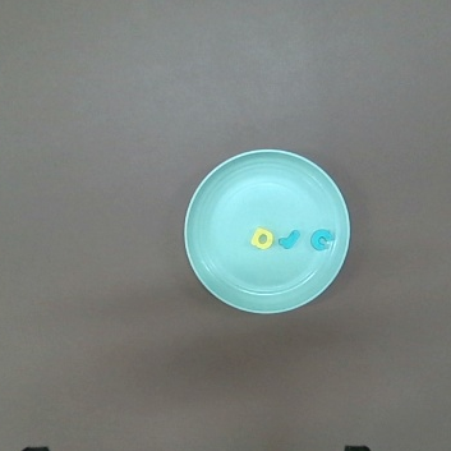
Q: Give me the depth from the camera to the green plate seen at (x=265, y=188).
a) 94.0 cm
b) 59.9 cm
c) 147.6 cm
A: b) 59.9 cm
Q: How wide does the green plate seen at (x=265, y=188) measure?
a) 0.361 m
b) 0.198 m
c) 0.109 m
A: b) 0.198 m
